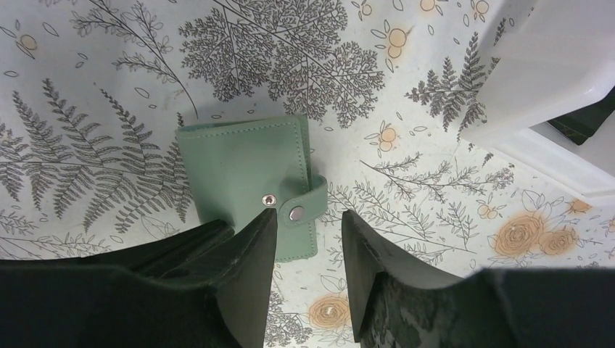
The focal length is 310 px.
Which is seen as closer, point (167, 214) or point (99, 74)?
point (99, 74)

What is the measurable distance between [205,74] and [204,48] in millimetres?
14

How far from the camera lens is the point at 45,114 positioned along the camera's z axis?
18.1 cm

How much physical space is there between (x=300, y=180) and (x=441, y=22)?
125 millimetres

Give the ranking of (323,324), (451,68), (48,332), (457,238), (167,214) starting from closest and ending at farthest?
(48,332) < (451,68) < (167,214) < (457,238) < (323,324)

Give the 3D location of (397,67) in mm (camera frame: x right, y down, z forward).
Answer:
(53, -68, 191)

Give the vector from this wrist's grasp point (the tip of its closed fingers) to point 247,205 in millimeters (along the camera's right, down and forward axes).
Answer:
(-39, 0, 52)

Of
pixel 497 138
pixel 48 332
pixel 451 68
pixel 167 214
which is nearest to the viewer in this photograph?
pixel 48 332

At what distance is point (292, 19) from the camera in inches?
6.85

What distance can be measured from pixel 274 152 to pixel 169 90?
2.81 inches

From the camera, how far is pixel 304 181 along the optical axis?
0.20 metres

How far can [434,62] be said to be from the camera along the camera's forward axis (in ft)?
0.63

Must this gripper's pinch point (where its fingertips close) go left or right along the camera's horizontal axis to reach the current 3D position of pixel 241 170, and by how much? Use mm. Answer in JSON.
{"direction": "left", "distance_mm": 41}

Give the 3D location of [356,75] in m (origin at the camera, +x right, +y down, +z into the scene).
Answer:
(0.028, -0.062, 0.191)

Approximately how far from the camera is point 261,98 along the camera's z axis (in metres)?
0.19

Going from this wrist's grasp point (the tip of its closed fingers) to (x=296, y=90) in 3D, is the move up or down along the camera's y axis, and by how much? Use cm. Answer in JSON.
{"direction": "up", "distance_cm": 7.1}

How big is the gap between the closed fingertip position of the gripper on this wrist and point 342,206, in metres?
0.08

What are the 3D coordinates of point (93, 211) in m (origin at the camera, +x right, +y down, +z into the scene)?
(-0.147, 0.023, 0.210)

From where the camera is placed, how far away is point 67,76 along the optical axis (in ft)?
0.57

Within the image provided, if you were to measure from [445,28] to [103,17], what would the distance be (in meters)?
0.19

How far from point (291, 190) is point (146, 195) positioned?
9.8 cm

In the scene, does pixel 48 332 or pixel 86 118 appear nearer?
pixel 48 332

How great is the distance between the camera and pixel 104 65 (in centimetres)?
17.3

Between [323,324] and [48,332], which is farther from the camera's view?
[323,324]

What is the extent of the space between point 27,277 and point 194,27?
0.554ft

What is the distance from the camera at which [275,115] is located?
0.20 metres

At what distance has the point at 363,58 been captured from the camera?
0.613 ft
